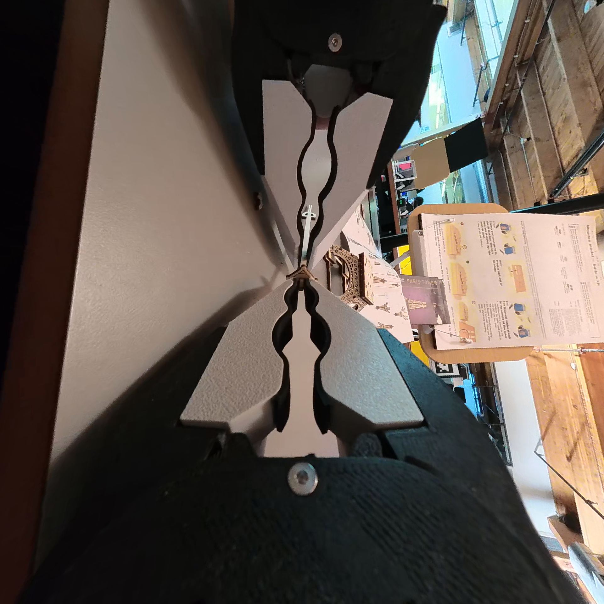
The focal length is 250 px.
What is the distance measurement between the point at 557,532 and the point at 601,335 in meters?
7.280

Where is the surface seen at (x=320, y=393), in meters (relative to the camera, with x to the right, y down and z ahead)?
(0.005, 0.026, 0.071)

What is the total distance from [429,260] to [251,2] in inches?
19.98

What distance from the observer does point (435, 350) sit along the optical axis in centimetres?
49.9

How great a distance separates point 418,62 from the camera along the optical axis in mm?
113

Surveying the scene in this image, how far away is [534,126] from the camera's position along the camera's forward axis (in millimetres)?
4784

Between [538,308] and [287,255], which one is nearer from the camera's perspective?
[287,255]

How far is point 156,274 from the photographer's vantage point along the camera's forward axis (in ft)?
0.293

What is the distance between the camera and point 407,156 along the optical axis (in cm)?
244.5

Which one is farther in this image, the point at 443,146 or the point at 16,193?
the point at 443,146

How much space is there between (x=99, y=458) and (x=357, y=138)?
161 millimetres

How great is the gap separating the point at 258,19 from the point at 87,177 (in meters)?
0.100

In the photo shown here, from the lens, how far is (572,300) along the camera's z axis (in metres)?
0.544

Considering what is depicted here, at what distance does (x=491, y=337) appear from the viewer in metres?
0.510

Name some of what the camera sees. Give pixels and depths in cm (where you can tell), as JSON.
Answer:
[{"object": "spire", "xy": [307, 235]}, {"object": "instruction page", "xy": [510, 281], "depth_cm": 53.2}, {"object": "partly built wooden tower model", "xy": [349, 281], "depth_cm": 25.8}]

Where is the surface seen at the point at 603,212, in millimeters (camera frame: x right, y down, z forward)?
(4180, -1235, 3510)

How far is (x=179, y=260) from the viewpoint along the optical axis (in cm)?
9.9

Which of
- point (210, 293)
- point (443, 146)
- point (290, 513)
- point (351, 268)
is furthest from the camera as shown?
point (443, 146)
